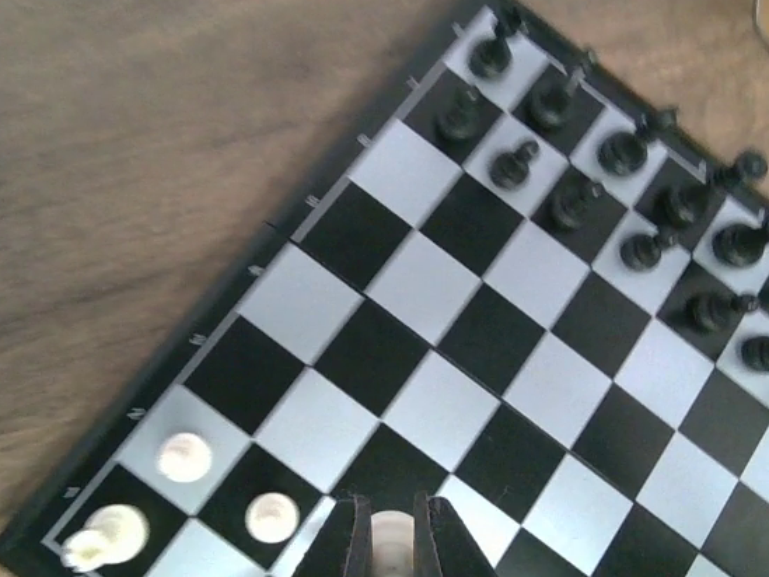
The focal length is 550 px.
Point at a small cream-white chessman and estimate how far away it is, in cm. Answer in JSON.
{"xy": [271, 516], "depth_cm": 18.0}
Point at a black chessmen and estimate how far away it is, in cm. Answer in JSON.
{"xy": [511, 168], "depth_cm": 21.0}
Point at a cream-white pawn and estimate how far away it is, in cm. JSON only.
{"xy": [112, 537], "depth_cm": 16.6}
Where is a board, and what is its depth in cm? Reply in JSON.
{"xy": [408, 336], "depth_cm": 20.0}
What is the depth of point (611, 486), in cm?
20.3
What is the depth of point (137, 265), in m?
0.207
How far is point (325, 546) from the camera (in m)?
0.073
